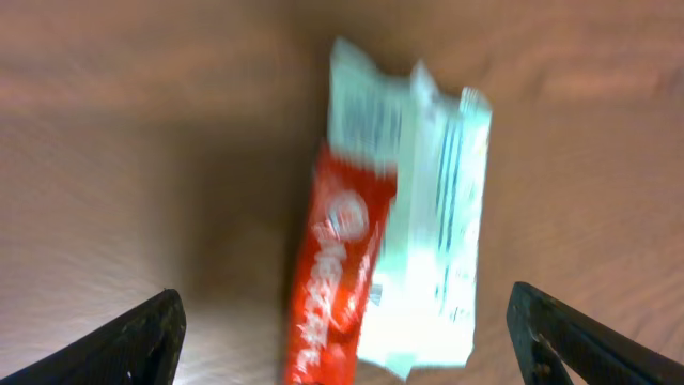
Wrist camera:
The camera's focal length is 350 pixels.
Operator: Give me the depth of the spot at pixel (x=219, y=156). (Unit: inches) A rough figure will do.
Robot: 6 in or so.
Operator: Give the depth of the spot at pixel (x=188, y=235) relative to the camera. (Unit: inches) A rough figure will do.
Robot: About 6 in from the camera.
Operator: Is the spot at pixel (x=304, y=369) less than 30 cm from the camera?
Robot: yes
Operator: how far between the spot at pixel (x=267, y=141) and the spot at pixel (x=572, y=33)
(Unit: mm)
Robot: 206 mm
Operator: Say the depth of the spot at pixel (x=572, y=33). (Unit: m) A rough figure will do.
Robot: 0.22 m or so.
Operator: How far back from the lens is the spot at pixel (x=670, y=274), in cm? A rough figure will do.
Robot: Depth: 22 cm.
